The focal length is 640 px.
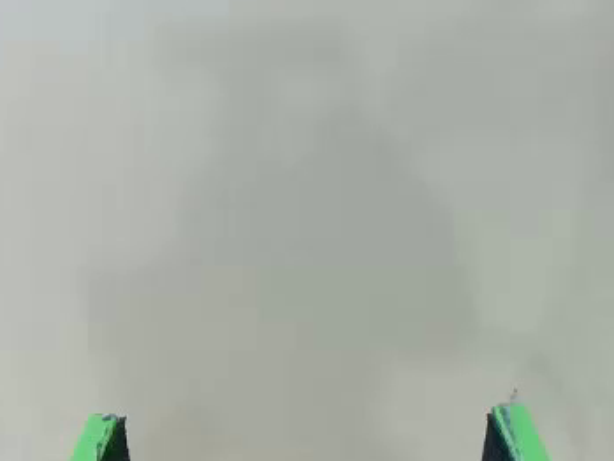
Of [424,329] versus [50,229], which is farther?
[50,229]

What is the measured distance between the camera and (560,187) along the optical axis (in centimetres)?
25.2

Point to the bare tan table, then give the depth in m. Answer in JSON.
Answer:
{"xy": [331, 132], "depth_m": 0.265}

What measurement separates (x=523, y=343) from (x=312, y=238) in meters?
0.096

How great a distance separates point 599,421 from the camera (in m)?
0.235

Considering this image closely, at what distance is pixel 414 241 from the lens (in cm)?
25.5

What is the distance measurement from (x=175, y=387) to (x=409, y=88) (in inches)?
6.29

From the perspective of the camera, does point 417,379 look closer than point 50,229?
Yes

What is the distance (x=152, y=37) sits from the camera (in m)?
0.282

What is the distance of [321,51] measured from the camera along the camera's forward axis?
0.891ft

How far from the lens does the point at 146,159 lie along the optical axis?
0.273m

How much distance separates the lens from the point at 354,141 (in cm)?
26.4

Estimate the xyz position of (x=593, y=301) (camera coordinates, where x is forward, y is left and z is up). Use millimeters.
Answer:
(243, -118, -29)

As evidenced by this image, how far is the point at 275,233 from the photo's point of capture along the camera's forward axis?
262 millimetres

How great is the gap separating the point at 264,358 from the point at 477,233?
10.0 centimetres

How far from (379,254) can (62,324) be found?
14.1cm

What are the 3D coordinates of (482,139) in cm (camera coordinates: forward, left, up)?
(25.8, -7.3, 3.8)
